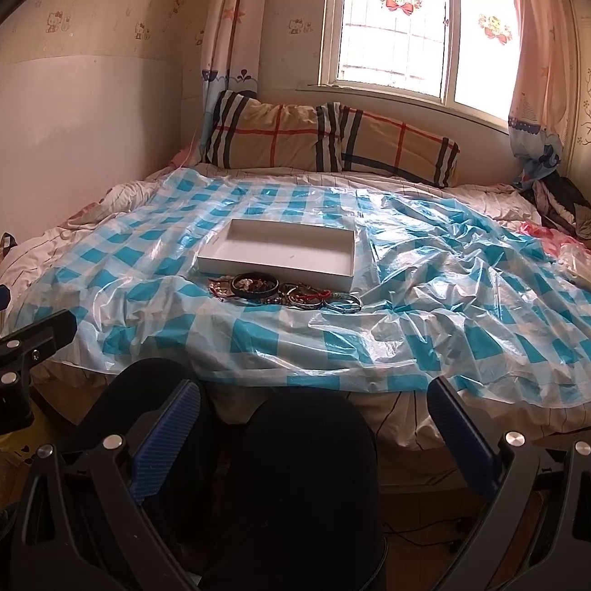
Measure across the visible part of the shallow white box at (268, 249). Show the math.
Real size: about 30.8 cm
Edges: (208, 242), (353, 261)
Size in the image = sqrt((353 - 208)^2 + (261 - 242)^2) = 146 px
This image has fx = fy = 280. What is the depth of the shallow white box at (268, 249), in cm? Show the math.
Distance = focal length * real size / size in the image = 280 * 30.8 / 146 = 59.1 cm
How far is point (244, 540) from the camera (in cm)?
15.7
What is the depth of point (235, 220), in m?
0.627
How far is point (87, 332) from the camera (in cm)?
32.2
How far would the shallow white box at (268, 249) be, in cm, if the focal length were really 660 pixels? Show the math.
Distance = focal length * real size / size in the image = 660 * 30.8 / 146 = 139.2 cm
